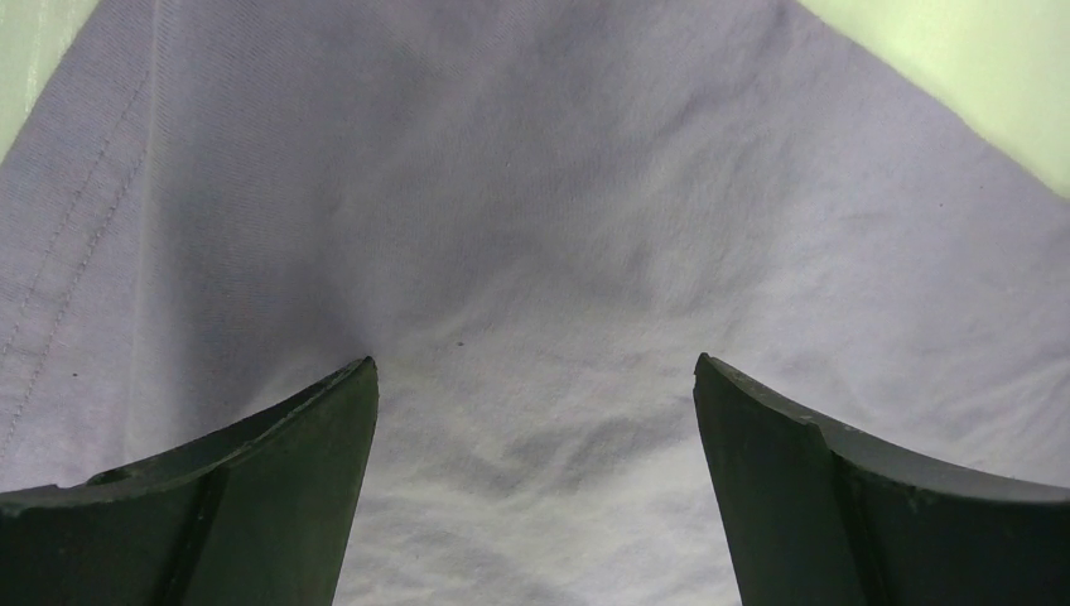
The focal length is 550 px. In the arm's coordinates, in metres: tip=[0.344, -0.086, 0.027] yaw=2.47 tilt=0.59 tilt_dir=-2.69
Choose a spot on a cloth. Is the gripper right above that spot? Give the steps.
Cloth: pixel (529, 196)
Where the gripper would land: (521, 348)
Offset right in the picture ≈ 0.002 m
Offset up in the picture ≈ 0.045 m
Picture right, in the arm's axes = (cos(yaw), sin(yaw)) = (cos(2.47), sin(2.47)) = (-0.783, 0.622)
Picture up, in the arm's axes = (-sin(yaw), cos(yaw)) = (-0.622, -0.783)
Move = offset right * picture right + offset up * picture up = 0.002 * (-0.783, 0.622) + 0.045 * (-0.622, -0.783) = (-0.030, -0.034) m
Target = tip + move = (0.344, -0.086) + (-0.030, -0.034) = (0.314, -0.120) m
Distance to move = sqrt((-0.030)^2 + (-0.034)^2) = 0.045 m
Lined up (within 0.02 m)? 0.045 >= 0.02, so no
